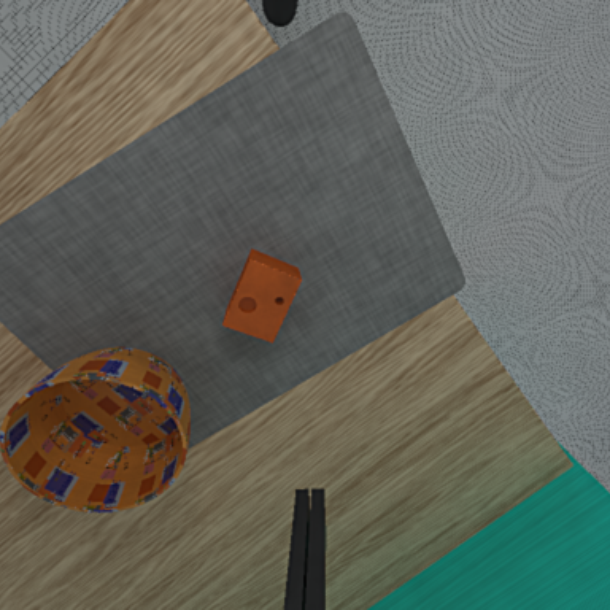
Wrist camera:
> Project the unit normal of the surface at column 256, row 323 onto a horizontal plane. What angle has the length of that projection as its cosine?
90 deg
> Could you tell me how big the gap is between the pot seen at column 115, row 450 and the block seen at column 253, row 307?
0.092 m
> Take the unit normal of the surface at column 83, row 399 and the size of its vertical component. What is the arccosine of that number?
0 deg
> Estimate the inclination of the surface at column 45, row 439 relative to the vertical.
10 deg
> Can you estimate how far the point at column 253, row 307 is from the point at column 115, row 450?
0.286 m
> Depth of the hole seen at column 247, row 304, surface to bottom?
0.008 m
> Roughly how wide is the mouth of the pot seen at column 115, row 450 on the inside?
0.174 m
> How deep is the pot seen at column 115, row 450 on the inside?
0.089 m
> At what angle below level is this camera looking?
68 deg
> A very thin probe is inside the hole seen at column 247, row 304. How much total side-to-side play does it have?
0.019 m
